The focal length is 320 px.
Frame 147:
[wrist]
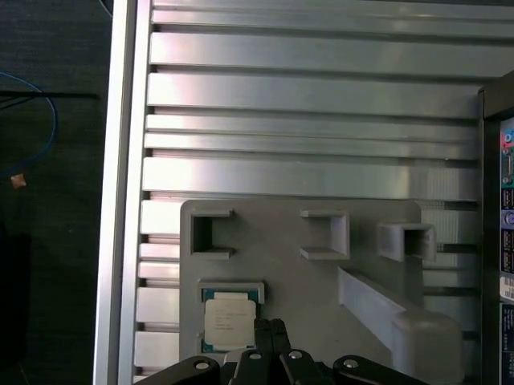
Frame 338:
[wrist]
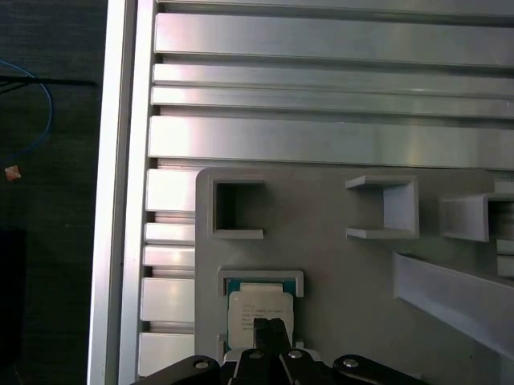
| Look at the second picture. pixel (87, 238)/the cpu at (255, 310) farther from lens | Pixel (87, 238). |
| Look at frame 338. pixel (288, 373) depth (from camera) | 9 centimetres. |
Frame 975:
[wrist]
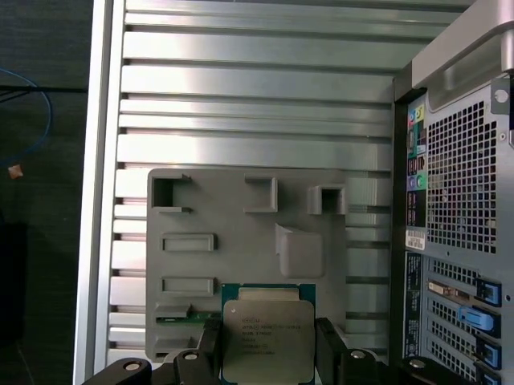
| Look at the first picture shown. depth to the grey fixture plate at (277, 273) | 28 centimetres. |
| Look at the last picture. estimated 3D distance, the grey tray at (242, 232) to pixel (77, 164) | 109 centimetres. |
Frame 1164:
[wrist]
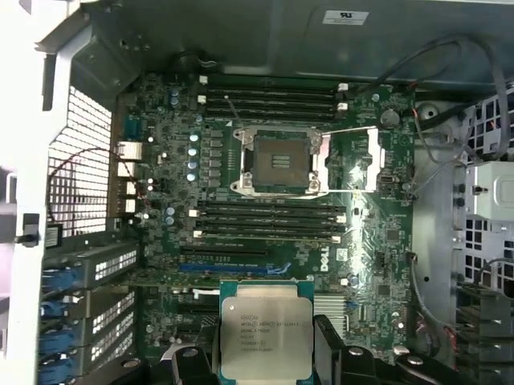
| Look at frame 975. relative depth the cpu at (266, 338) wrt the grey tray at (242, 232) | -21 centimetres. |
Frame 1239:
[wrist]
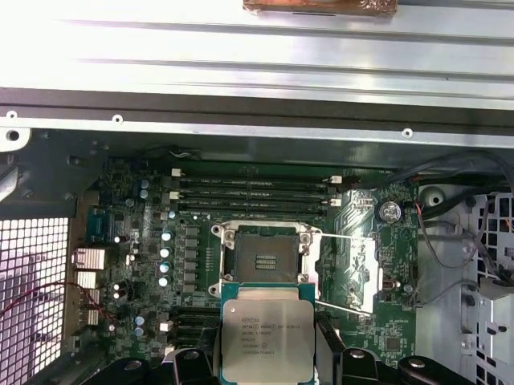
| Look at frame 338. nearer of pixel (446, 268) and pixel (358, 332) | Pixel (446, 268). |
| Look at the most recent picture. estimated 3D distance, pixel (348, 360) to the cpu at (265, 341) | 5 centimetres. |
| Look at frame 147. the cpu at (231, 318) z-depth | 26 centimetres. |
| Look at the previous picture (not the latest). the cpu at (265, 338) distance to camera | 14 centimetres. |
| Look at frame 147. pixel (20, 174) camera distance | 116 centimetres. |
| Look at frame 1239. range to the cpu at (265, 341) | 14 centimetres. |
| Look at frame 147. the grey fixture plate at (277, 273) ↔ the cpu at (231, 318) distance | 6 centimetres. |
